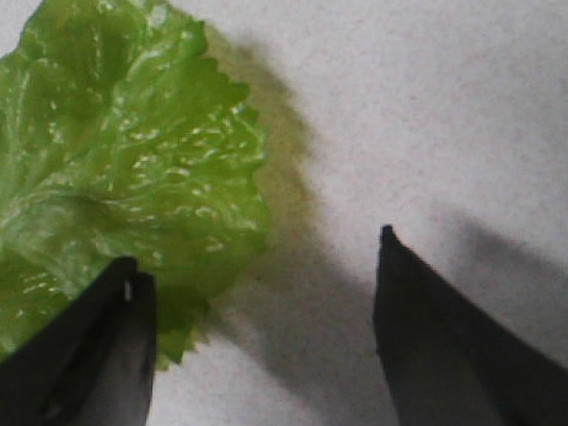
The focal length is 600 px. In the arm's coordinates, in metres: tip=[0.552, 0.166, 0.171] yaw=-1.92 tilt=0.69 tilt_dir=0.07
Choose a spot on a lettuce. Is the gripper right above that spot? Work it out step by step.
Lettuce: pixel (95, 171)
Where the gripper would land: (310, 297)
Offset right in the picture ≈ -0.045 m
Offset up in the picture ≈ 0.030 m
Picture right, in the arm's axes = (cos(yaw), sin(yaw)) = (cos(-1.92), sin(-1.92)) = (-0.342, -0.940)
Picture up, in the arm's axes = (-sin(yaw), cos(yaw)) = (0.940, -0.342)
Move = offset right × picture right + offset up × picture up = -0.045 × (-0.342, -0.940) + 0.030 × (0.940, -0.342) = (0.044, 0.032) m
Target = tip + move = (0.552, 0.166) + (0.044, 0.032) = (0.596, 0.198) m
Distance to move = √(0.044² + 0.032²) = 0.054 m
Lined up (within 0.02 m)? 0.054 ≥ 0.02, so no
